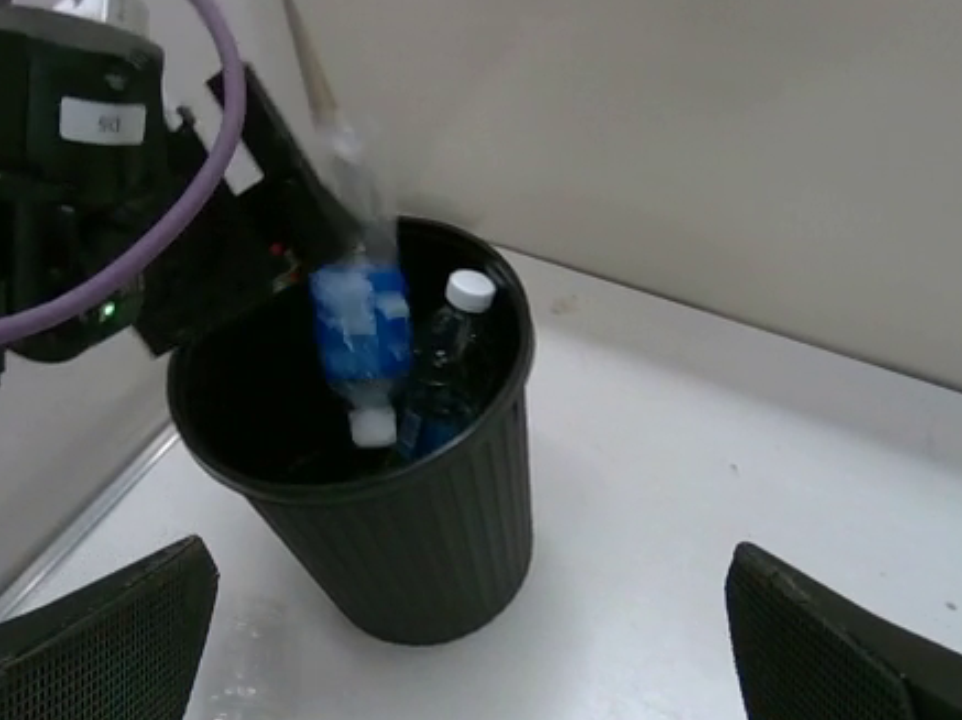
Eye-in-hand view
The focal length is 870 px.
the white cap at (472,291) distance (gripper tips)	17.2 inches
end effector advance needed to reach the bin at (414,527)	8.9 inches
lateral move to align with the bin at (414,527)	1.9 inches to the left
